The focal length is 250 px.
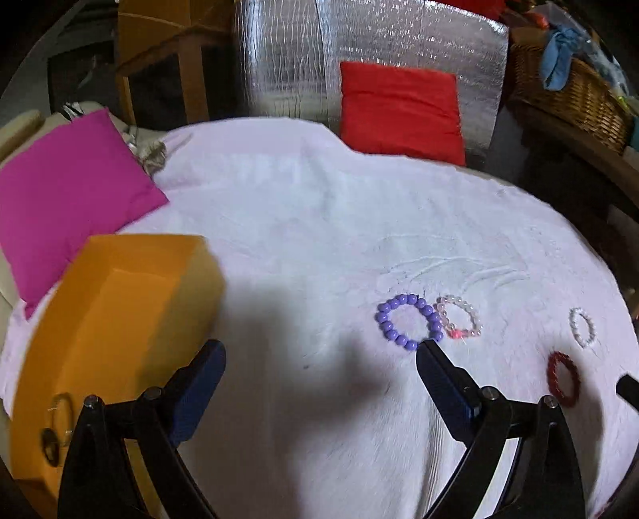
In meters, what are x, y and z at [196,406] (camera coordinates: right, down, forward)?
(-0.046, 0.050, 0.074)

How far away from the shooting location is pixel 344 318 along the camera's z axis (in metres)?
0.21

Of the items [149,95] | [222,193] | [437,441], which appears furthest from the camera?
[149,95]

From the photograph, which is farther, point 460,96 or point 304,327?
point 460,96

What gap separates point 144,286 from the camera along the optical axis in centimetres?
22.9

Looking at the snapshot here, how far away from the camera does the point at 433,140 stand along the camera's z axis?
0.59 m

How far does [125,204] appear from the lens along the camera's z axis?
1.097ft

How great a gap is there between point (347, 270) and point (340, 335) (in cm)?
7.4

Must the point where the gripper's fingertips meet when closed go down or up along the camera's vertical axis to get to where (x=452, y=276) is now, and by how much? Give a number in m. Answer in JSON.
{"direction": "up", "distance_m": 0.032}

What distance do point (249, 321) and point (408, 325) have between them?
139mm

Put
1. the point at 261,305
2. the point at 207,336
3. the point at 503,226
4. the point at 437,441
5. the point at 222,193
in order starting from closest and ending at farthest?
the point at 437,441, the point at 207,336, the point at 261,305, the point at 503,226, the point at 222,193

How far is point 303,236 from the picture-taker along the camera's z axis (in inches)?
11.27

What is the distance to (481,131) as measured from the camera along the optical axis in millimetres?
681

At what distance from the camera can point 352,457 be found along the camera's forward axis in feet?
0.42

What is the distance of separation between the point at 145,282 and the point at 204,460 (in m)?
0.20

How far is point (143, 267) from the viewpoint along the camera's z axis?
234 mm

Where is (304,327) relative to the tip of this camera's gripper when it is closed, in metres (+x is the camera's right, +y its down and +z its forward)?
(-0.012, 0.010, 0.072)

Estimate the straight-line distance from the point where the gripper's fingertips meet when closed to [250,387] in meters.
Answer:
0.08

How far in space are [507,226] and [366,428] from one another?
37.3 cm

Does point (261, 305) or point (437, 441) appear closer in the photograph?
point (437, 441)

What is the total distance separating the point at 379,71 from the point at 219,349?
0.89m

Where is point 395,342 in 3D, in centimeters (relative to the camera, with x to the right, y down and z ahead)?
(6.3, 5.6, 18.8)

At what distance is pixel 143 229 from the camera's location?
33.0 centimetres

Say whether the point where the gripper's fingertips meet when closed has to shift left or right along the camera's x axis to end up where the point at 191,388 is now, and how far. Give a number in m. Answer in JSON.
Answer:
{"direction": "left", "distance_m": 0.045}

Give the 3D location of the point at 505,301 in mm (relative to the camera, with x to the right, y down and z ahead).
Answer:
(201, 29, 206)

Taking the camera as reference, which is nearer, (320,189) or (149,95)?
(320,189)

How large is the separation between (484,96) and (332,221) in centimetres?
88.1
